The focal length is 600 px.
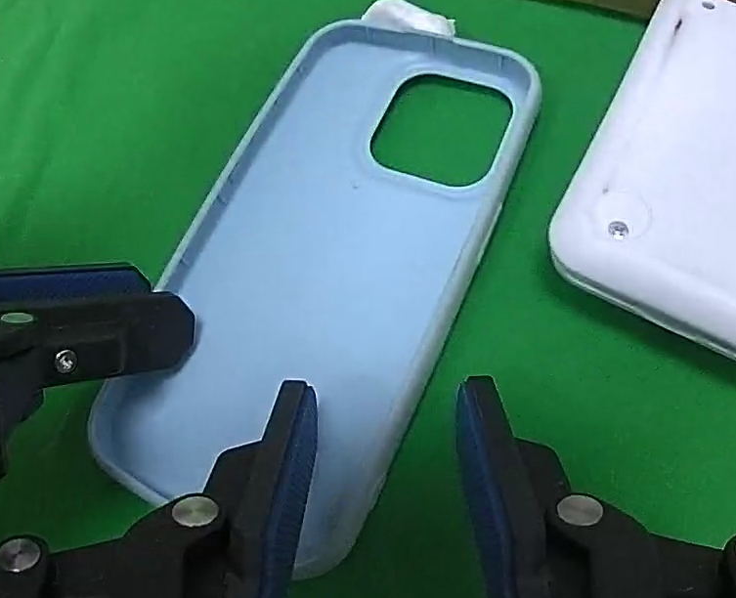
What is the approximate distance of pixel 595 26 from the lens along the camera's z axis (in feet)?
0.625

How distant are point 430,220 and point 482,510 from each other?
0.316 feet

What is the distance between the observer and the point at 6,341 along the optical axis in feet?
0.346

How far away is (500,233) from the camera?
0.164 m

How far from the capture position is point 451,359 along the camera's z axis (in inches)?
6.01

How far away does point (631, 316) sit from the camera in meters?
0.145

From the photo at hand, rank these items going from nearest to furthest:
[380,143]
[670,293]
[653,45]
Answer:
1. [670,293]
2. [653,45]
3. [380,143]

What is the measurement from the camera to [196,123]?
210 mm

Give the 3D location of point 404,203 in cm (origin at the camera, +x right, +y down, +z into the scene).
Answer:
(1.0, -2.7, 17.2)

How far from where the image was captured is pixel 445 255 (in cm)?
16.2

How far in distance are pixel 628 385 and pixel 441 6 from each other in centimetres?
15.6

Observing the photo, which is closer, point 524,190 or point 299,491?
point 299,491

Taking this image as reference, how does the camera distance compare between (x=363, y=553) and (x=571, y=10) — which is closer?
(x=363, y=553)

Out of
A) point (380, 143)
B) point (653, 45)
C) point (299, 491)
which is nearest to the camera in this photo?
point (299, 491)

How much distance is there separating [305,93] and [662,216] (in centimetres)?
12.6

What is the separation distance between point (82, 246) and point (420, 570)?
155 millimetres

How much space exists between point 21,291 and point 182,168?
0.272 ft

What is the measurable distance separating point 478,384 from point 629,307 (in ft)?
0.159

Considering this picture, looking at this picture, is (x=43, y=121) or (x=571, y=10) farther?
(x=43, y=121)

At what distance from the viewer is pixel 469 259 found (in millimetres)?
156

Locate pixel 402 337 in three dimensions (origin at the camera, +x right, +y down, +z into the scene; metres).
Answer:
(0.009, 0.010, 0.155)

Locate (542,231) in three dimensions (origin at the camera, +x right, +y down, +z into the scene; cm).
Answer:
(4.9, -1.8, 16.2)

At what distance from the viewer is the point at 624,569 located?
0.068m
